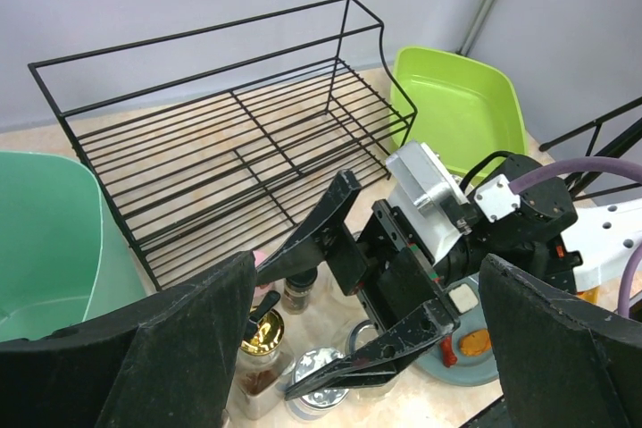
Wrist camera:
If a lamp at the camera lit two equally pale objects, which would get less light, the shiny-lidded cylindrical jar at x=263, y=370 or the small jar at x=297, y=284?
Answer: the small jar
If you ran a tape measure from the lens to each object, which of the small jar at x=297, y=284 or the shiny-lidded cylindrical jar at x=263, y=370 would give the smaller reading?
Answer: the shiny-lidded cylindrical jar
